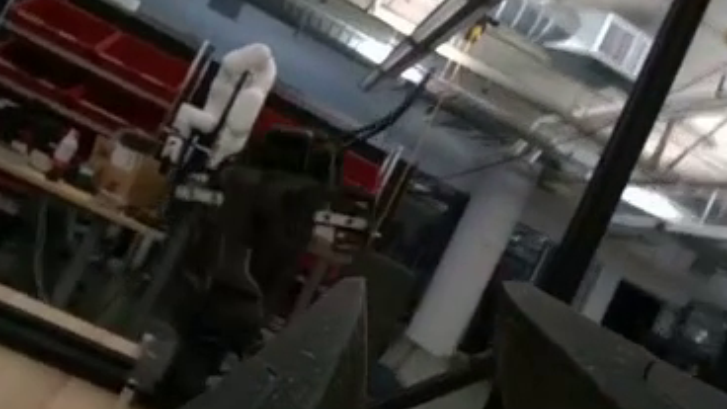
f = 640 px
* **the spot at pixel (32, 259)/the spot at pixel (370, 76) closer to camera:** The spot at pixel (32, 259).
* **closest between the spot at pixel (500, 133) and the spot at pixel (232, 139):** The spot at pixel (232, 139).
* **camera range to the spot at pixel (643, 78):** 0.77 metres.
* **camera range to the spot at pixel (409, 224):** 4.89 metres.
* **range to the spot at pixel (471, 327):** 4.92 metres.
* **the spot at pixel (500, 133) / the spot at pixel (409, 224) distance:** 1.01 metres.
